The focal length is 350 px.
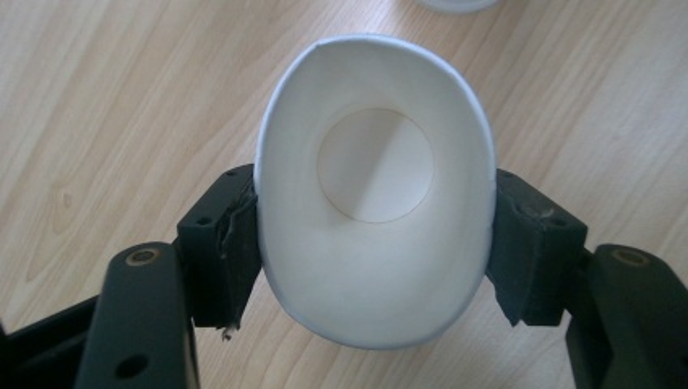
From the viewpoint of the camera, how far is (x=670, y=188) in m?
0.177

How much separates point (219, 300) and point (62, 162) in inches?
8.79

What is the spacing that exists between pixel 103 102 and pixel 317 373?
0.216m

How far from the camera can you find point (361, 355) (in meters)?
0.202

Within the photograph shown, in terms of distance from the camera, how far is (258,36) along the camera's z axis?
207mm

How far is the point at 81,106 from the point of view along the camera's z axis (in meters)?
0.226

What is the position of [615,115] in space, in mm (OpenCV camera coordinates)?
(142, -40, 180)

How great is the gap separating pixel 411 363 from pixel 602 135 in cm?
16.0

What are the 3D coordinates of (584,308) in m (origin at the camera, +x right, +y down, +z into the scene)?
(0.047, 0.022, 0.067)

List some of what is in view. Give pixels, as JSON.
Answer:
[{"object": "single paper cup", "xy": [374, 190]}]

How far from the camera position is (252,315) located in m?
0.211

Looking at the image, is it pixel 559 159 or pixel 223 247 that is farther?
pixel 559 159

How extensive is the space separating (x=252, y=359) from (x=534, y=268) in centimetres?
18.7

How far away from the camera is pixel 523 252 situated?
7.7cm

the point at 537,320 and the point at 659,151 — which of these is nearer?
the point at 537,320

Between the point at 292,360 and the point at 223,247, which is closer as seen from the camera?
the point at 223,247

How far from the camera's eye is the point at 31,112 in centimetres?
23.1

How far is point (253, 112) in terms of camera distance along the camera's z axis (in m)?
0.209
